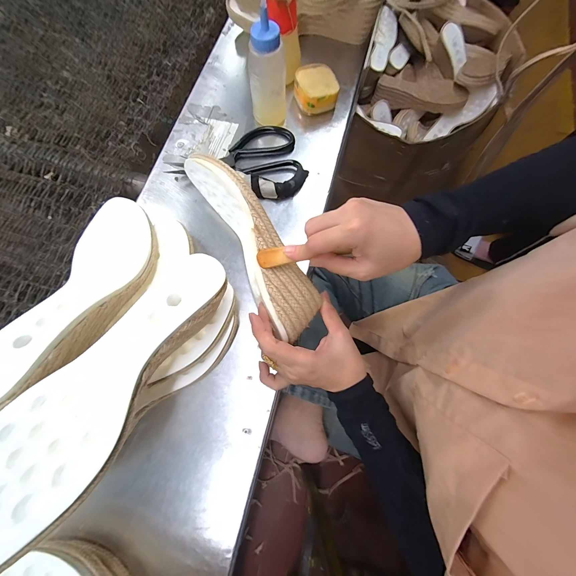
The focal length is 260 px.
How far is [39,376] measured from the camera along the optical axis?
0.646ft

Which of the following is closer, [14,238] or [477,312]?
[477,312]

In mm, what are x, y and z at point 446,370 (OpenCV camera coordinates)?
(153, 79, 247)

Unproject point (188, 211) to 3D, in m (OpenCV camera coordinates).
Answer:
(-0.139, -0.106, 0.359)

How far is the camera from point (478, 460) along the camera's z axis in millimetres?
181

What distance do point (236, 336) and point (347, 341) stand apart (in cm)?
13.3

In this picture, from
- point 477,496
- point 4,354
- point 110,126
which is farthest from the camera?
point 110,126

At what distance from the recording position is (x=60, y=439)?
0.581 feet

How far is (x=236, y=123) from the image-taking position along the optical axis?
0.402m

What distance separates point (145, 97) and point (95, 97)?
8.9 centimetres

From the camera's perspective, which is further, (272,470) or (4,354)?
(272,470)

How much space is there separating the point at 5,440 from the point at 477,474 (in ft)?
1.040

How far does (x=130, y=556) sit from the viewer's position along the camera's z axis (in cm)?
26.0

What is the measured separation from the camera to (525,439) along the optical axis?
0.169 m

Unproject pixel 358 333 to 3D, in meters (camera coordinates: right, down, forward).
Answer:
(0.138, 0.090, 0.505)

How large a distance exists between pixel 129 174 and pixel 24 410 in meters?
0.355

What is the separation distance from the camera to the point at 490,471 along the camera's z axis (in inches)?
6.78

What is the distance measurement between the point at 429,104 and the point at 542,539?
868 mm

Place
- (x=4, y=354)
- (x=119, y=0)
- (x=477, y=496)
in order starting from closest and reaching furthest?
1. (x=477, y=496)
2. (x=4, y=354)
3. (x=119, y=0)

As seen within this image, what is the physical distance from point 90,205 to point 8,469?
353mm

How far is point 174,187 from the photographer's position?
14.69 inches

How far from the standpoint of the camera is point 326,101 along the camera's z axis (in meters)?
0.389

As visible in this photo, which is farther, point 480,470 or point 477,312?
point 477,312
